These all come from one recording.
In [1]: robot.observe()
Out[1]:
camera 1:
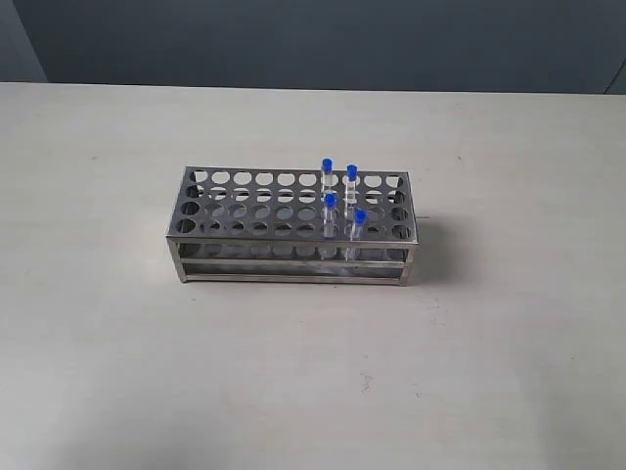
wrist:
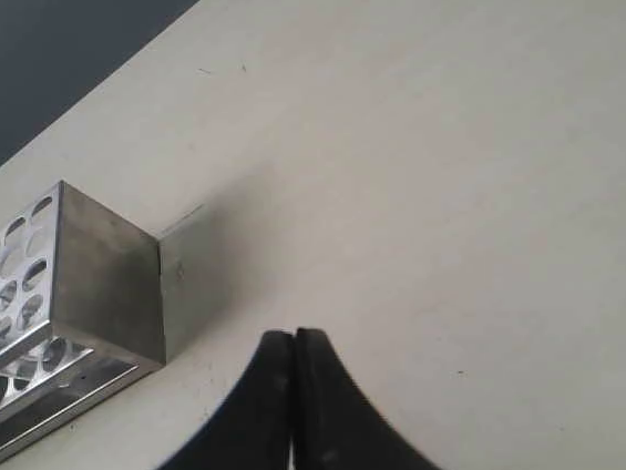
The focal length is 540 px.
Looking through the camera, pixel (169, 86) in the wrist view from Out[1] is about 21.6 in away.
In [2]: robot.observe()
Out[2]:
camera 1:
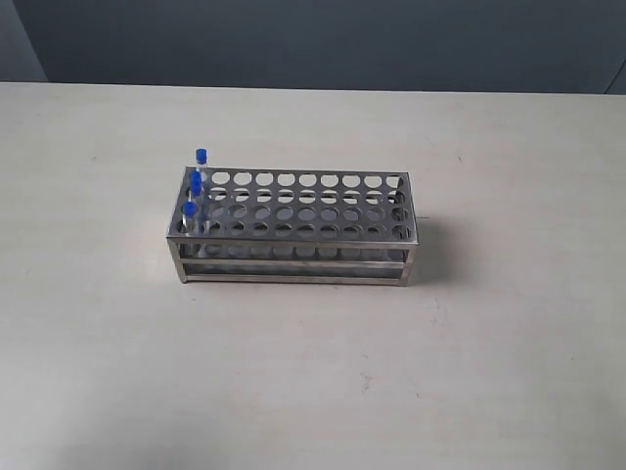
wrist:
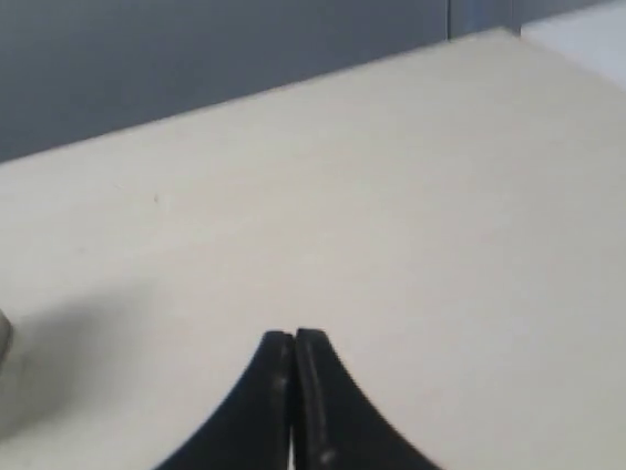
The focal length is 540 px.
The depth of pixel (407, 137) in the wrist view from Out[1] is 13.2 in.
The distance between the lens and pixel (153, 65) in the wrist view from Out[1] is 23.2 in.
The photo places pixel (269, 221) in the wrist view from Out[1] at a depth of 14.4 in.
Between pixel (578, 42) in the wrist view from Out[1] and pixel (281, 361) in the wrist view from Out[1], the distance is 11.1 in.
